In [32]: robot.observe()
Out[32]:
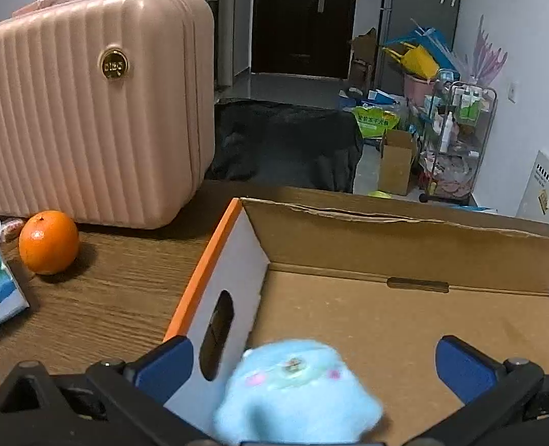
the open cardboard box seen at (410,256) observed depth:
0.309 m
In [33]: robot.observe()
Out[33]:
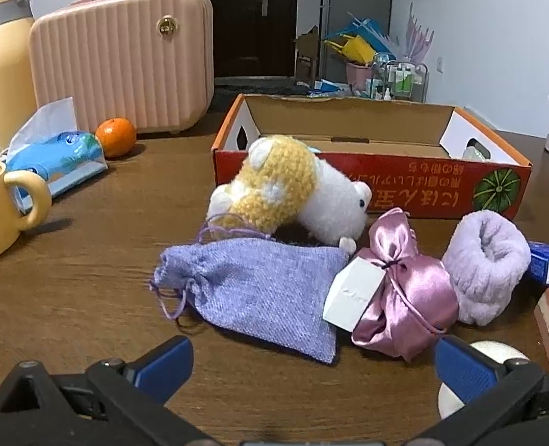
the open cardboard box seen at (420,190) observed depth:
0.352 m
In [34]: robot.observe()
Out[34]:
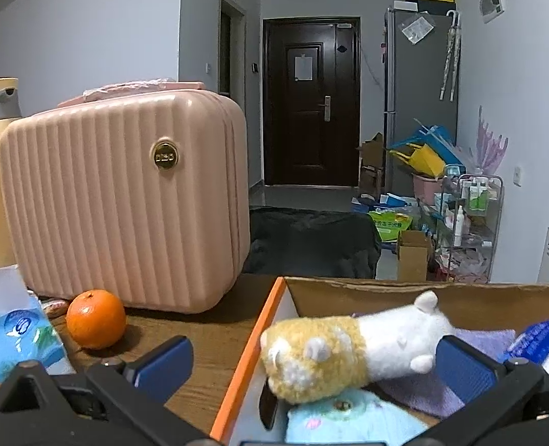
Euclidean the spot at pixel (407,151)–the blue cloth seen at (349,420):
2.614 m
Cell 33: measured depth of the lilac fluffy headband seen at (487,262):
0.226 m
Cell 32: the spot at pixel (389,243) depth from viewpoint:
0.305 m
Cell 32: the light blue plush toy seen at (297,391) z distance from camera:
0.195 m
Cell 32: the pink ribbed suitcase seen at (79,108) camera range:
0.301 m
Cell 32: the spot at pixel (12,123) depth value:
0.316 m
